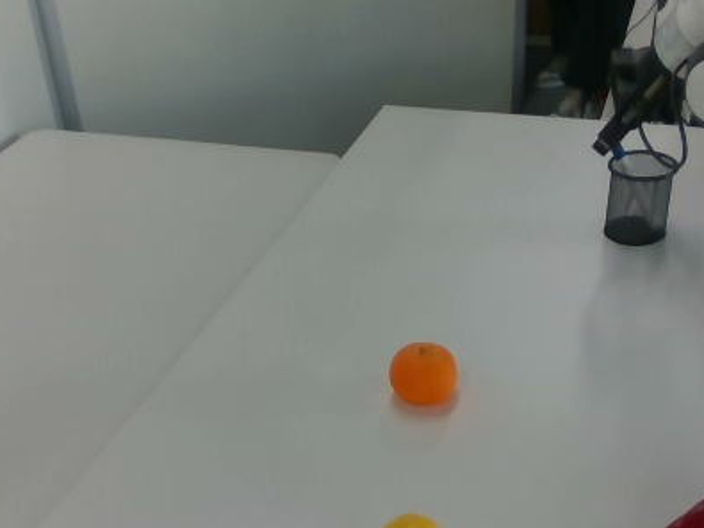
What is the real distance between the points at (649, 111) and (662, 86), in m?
0.06
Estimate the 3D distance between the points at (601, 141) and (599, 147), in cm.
1.2
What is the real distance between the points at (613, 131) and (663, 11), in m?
0.15
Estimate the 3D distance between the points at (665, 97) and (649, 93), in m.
0.02
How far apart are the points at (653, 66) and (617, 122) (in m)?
0.08
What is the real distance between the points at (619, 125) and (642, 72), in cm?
6.6
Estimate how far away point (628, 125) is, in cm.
131.8
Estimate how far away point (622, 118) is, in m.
1.32
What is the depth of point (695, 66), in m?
1.12
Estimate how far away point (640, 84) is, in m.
1.30
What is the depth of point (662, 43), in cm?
124.6
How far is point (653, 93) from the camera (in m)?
1.30
